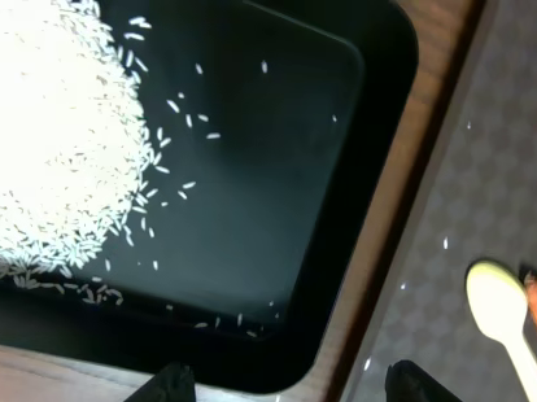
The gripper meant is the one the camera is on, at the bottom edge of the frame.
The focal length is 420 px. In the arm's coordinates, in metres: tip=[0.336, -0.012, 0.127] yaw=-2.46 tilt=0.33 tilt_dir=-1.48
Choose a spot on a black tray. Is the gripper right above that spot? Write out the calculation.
Black tray: pixel (250, 245)
Where the gripper would land: (238, 251)
Offset right in the image: about 0.007 m
Offset up in the image: about 0.004 m
Image right, in the arm's axes = (cos(yaw), sin(yaw)) = (cos(-2.46), sin(-2.46)) = (-0.777, -0.630)
Image up, in the arm's axes = (-sin(yaw), cos(yaw)) = (0.630, -0.777)
Move = offset right * image right + offset up * image up = 0.007 * (-0.777, -0.630) + 0.004 * (0.630, -0.777) = (-0.003, -0.008) m
Goal = tip + move = (0.336, -0.012) + (-0.003, -0.008) = (0.333, -0.020) m
Length of the move = sqrt((-0.003)^2 + (-0.008)^2) = 0.009 m
Lined up (within 0.02 m)? 0.009 < 0.02, so yes
